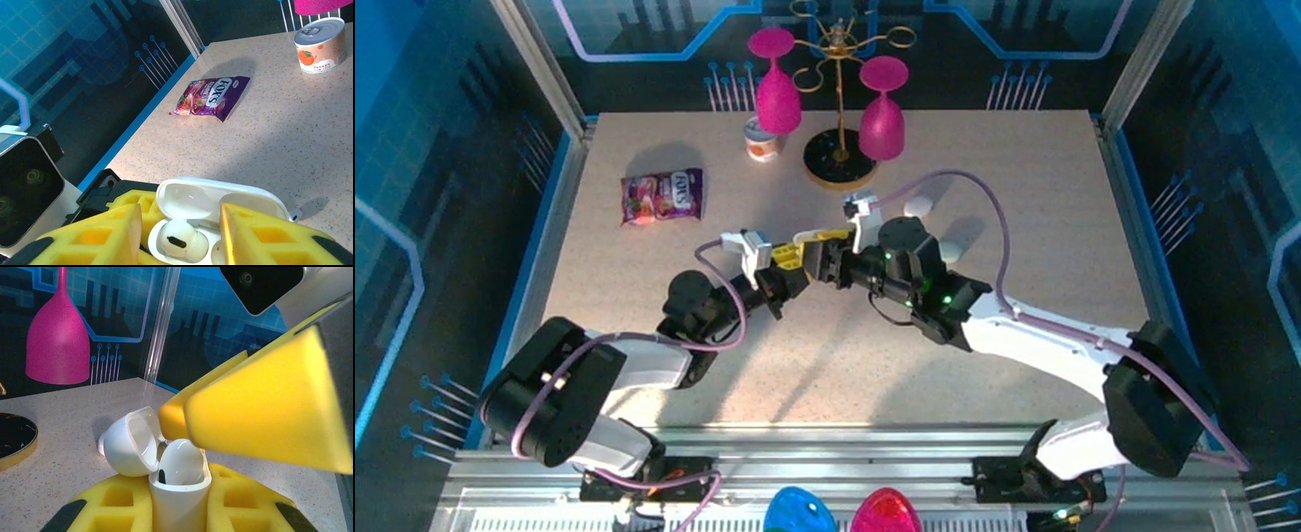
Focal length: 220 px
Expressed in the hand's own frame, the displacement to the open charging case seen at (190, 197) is 0 cm to the right, 0 cm up and 1 cm forward.
